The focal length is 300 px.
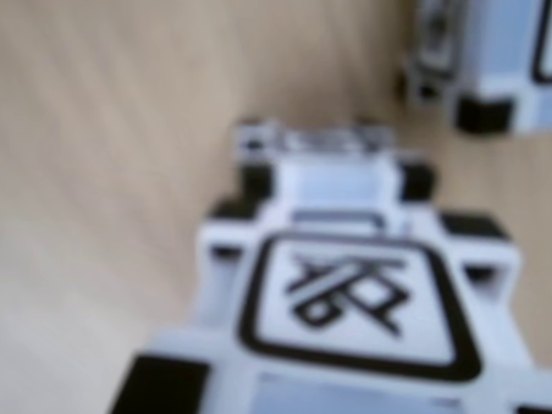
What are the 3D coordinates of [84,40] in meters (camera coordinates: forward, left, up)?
(0.131, 0.087, 0.075)

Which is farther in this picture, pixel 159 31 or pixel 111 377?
pixel 111 377

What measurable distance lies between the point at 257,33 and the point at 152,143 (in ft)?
0.231

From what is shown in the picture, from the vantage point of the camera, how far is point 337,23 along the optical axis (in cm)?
13.9

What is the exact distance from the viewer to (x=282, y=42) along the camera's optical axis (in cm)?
13.9

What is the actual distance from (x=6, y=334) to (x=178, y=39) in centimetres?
21.5

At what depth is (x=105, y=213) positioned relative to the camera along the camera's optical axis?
15.7cm

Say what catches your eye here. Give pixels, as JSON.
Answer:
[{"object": "held cube", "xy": [351, 335]}]

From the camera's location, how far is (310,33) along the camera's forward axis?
0.456ft

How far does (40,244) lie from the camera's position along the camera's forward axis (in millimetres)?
159

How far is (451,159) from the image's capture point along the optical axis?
16.3cm

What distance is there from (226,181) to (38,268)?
0.419 feet

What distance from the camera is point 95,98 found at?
138 mm

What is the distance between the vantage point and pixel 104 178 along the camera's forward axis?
15.1 centimetres

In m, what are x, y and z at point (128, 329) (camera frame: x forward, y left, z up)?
(0.183, 0.096, -0.080)

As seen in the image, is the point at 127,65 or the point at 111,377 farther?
the point at 111,377

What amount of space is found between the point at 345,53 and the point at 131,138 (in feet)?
0.356
